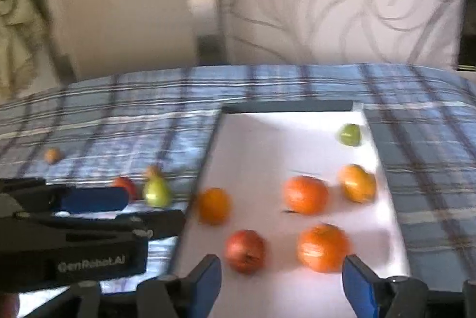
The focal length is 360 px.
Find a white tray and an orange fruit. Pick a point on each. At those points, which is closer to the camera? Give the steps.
White tray: at (255, 150), depth ≈ 41.4 cm
Orange fruit: at (322, 245), depth ≈ 26.1 cm
Comparison: 26.1 < 41.4
Answer: orange fruit
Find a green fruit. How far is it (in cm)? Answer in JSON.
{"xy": [349, 135], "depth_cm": 40.4}
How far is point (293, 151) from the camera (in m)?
0.410
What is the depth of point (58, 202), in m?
0.215
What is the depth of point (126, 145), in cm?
45.5
